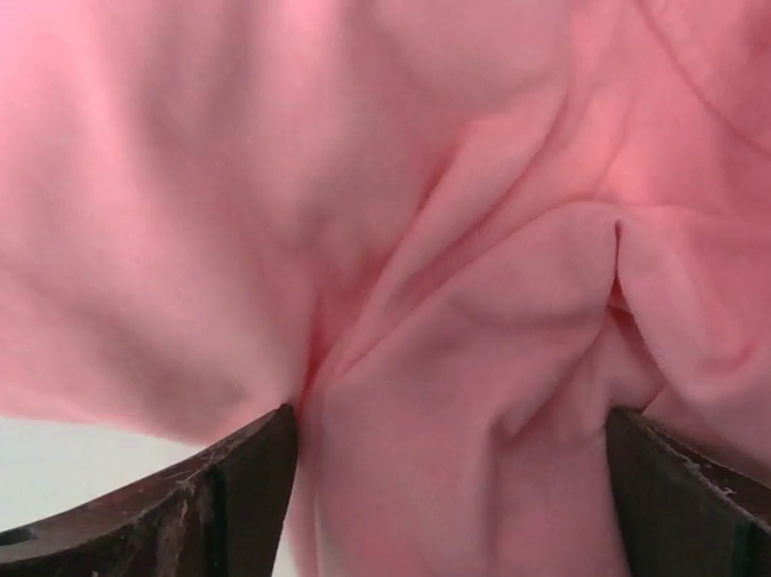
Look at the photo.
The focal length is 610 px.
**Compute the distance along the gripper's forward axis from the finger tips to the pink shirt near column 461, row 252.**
Approx. 2.6 cm.

